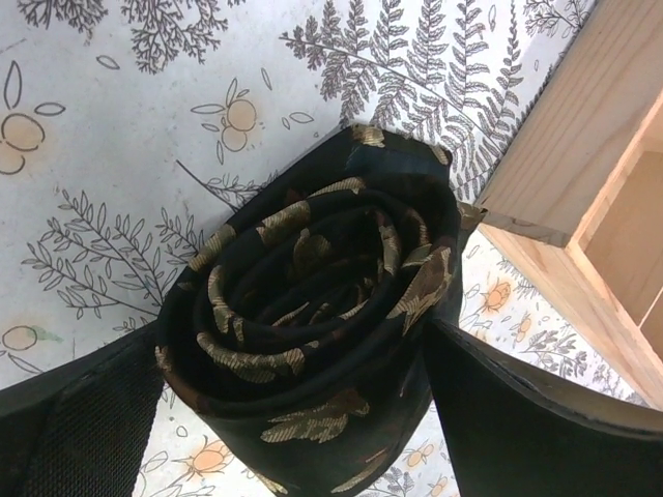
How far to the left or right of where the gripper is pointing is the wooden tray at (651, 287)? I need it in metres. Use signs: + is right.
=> +0.194
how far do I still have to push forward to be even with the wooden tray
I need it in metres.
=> 0.062
